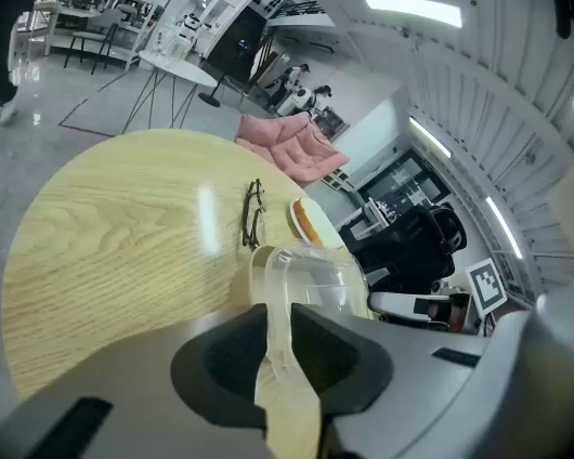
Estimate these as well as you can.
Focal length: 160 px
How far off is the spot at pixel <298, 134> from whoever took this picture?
Around 4.3 ft.

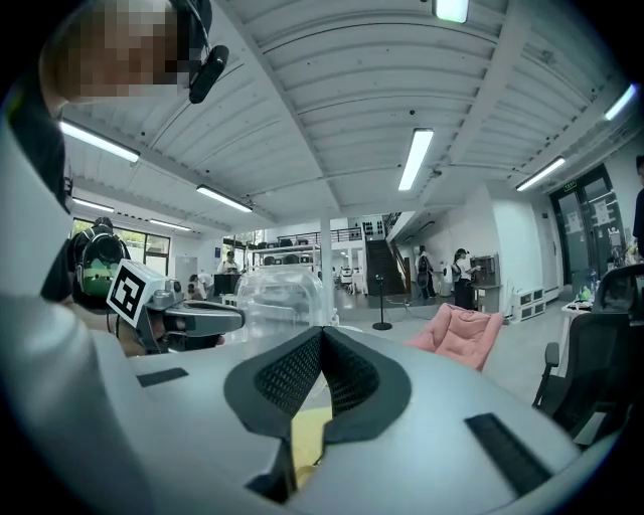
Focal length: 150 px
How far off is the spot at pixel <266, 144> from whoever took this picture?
Around 5.7 ft.

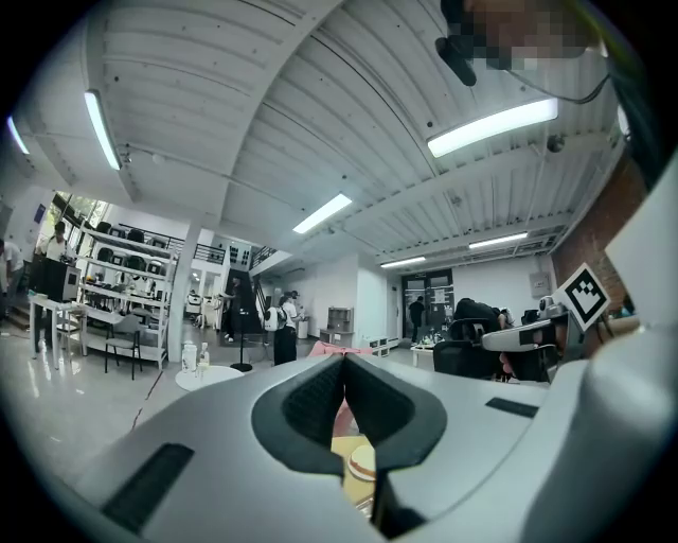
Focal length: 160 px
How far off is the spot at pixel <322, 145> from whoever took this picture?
Around 4.9 ft.

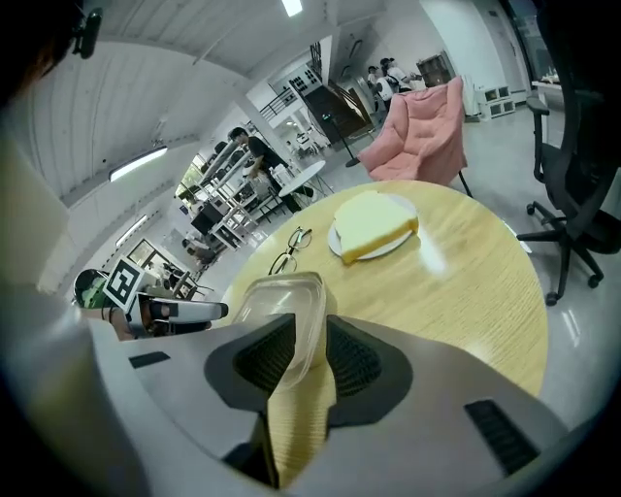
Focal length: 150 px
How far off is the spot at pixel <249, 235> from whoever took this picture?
Around 11.7 ft.

